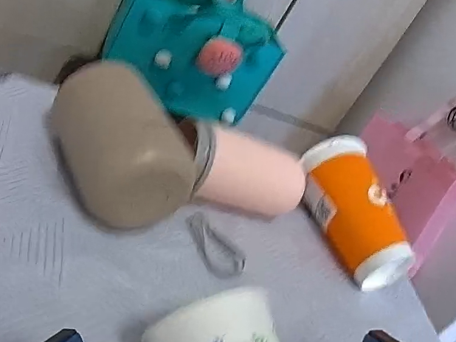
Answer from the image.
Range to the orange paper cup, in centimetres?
About 40.4 centimetres.
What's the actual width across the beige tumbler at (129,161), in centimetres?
About 7.2 centimetres.
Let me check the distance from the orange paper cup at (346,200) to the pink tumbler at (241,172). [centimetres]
About 11.6 centimetres.
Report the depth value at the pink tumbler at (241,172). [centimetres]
About 34.6 centimetres.
